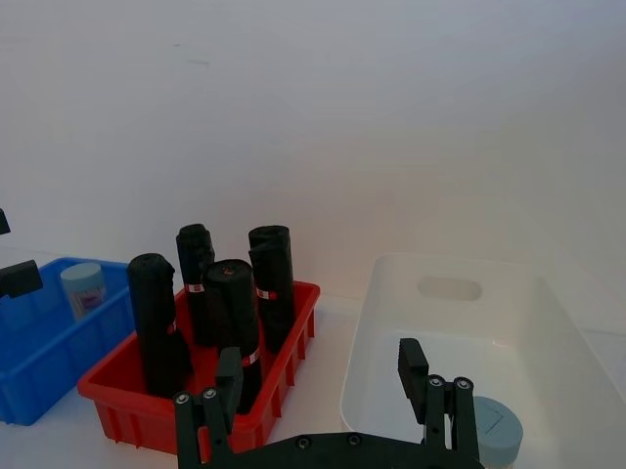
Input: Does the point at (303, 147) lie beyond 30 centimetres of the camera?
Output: yes
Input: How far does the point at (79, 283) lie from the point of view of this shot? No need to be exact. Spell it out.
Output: fifty-one centimetres
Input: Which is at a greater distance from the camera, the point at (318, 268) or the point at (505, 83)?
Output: the point at (318, 268)
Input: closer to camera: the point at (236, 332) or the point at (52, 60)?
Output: the point at (236, 332)
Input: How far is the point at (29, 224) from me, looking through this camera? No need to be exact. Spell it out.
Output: seventy-seven centimetres
